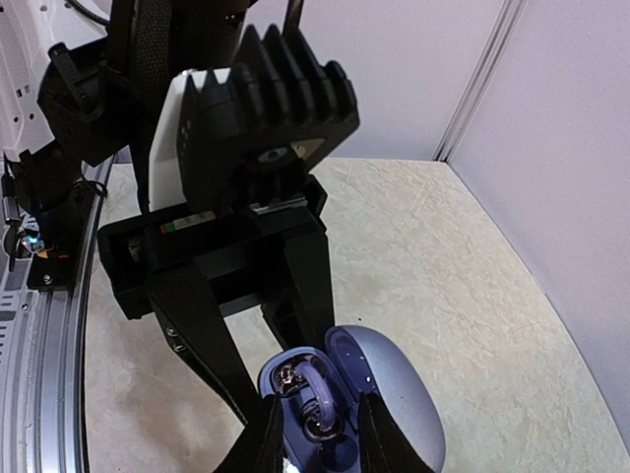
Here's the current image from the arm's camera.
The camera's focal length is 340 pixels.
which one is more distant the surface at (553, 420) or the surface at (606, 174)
Of the surface at (553, 420) and the surface at (606, 174), the more distant from the viewpoint is the surface at (606, 174).
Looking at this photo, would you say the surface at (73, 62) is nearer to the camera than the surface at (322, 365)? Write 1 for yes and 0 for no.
0
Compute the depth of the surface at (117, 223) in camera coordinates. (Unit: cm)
The range from the camera to the surface at (117, 223) is 11 cm.
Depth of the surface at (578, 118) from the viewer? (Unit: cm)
The estimated depth of the surface at (578, 118) from the camera is 44 cm.
